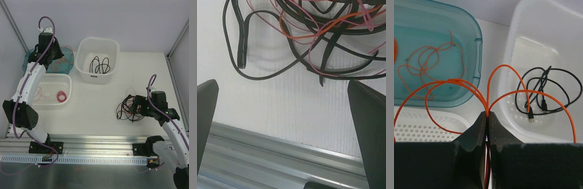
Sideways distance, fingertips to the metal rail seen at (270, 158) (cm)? 1.5 centimeters left
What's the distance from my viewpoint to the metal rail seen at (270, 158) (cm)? 30.7 centimeters
